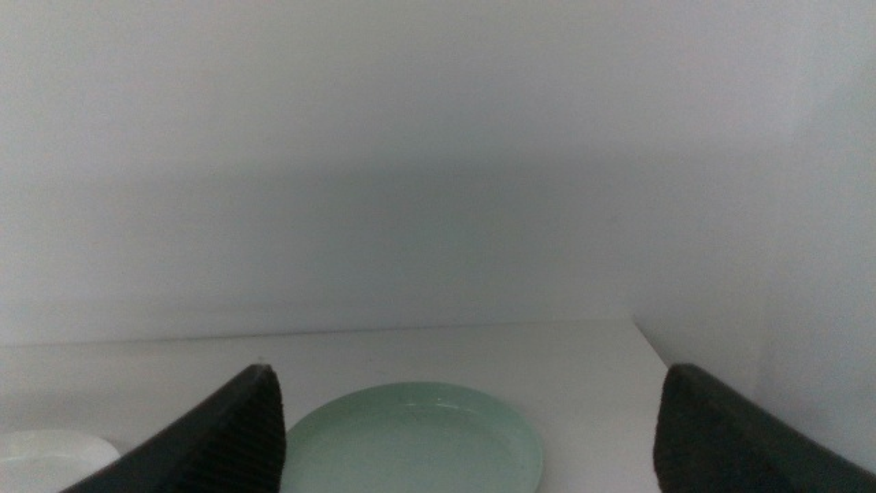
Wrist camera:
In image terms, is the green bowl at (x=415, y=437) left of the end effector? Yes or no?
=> yes
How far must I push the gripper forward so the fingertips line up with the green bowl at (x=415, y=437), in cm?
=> around 29.9 cm
